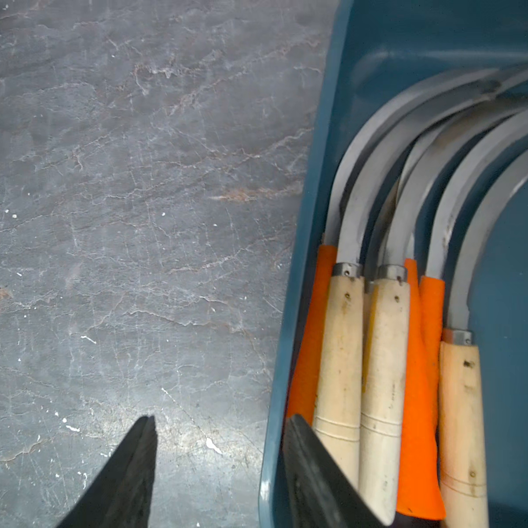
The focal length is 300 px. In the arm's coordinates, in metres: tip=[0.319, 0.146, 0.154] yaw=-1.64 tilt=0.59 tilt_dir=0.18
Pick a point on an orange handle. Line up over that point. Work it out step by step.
Orange handle: pixel (302, 400)
Where the gripper would land: (251, 352)
Error right in the picture ≈ 0.036 m
Error up in the picture ≈ -0.022 m
Picture right, in the arm's axes = (cos(yaw), sin(yaw)) = (cos(-1.64), sin(-1.64)) = (-0.069, -0.998)
Picture up, in the arm's axes = (-sin(yaw), cos(yaw)) = (0.998, -0.069)
Move = error right * picture right + error up * picture up = 0.036 * (-0.069, -0.998) + (-0.022) * (0.998, -0.069) = (-0.024, -0.034) m
Target = tip + move = (0.319, 0.146) + (-0.024, -0.034) = (0.295, 0.112) m
Distance to move = sqrt((-0.024)^2 + (-0.034)^2) = 0.042 m
Lined up to begin with (within 0.02 m)? 0.042 >= 0.02, so no
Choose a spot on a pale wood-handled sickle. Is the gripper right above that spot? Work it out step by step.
Pale wood-handled sickle: pixel (461, 391)
Where the gripper would land: (251, 352)
Error right in the picture ≈ 0.133 m
Error up in the picture ≈ -0.013 m
Picture right, in the arm's axes = (cos(yaw), sin(yaw)) = (cos(-1.64), sin(-1.64)) = (-0.069, -0.998)
Picture up, in the arm's axes = (-sin(yaw), cos(yaw)) = (0.998, -0.069)
Move = error right * picture right + error up * picture up = 0.133 * (-0.069, -0.998) + (-0.013) * (0.998, -0.069) = (-0.022, -0.132) m
Target = tip + move = (0.319, 0.146) + (-0.022, -0.132) = (0.297, 0.014) m
Distance to move = sqrt((-0.022)^2 + (-0.132)^2) = 0.134 m
Lined up (within 0.02 m)? 0.134 >= 0.02, so no
